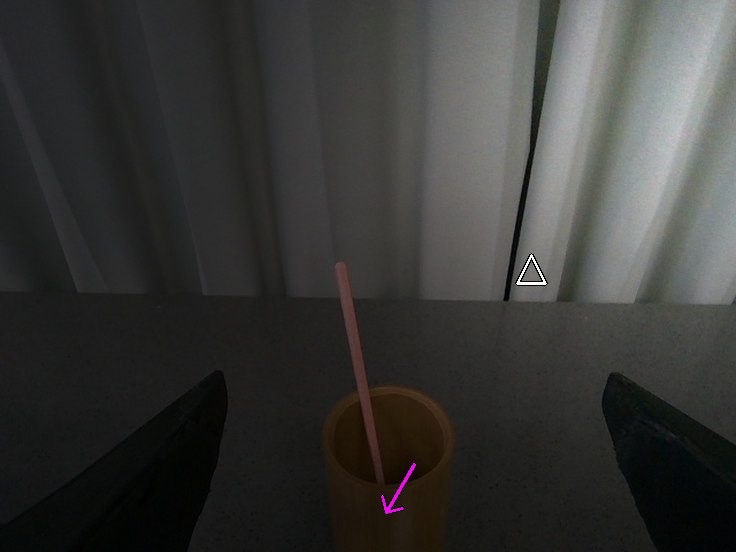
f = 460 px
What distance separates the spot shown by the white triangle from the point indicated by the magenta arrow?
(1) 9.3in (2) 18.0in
(2) 18.0in
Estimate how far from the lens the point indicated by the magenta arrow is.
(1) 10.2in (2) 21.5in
(1) 10.2in
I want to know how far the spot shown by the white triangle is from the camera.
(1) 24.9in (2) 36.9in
(1) 24.9in
